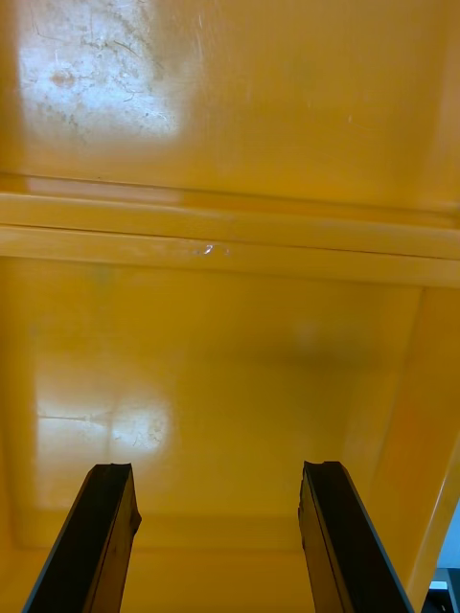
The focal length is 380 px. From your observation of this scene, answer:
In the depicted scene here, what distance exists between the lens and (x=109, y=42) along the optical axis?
20.9cm

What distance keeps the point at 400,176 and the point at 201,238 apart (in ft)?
0.473

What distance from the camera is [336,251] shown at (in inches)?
7.48

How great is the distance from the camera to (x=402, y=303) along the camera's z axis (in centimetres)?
26.7

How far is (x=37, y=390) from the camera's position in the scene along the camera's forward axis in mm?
274

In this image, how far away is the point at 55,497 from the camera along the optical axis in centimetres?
30.4

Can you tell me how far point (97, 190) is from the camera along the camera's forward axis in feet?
0.738

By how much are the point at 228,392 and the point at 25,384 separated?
0.148 meters

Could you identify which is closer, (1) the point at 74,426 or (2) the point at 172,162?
(2) the point at 172,162

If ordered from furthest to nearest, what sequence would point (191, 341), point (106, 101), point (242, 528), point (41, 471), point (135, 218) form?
point (242, 528)
point (41, 471)
point (191, 341)
point (106, 101)
point (135, 218)

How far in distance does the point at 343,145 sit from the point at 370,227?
0.076 m

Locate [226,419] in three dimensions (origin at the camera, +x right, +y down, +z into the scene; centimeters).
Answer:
(0.4, 9.4, 28.9)

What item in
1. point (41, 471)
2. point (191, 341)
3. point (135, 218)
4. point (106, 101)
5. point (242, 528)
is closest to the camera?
point (135, 218)

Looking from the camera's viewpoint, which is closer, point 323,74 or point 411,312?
point 323,74

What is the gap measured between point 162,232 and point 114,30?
123 millimetres

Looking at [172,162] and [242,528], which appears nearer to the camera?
[172,162]

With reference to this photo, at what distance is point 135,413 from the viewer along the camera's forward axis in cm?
28.4

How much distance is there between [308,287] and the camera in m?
0.259

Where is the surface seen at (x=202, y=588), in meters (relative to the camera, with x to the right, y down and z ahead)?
(-0.015, 0.241, 0.307)

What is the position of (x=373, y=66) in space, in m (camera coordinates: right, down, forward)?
(0.090, -0.136, 0.219)

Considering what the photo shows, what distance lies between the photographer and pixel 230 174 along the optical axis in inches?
9.24

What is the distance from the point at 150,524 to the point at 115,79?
0.336 meters

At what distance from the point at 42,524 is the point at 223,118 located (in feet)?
1.133
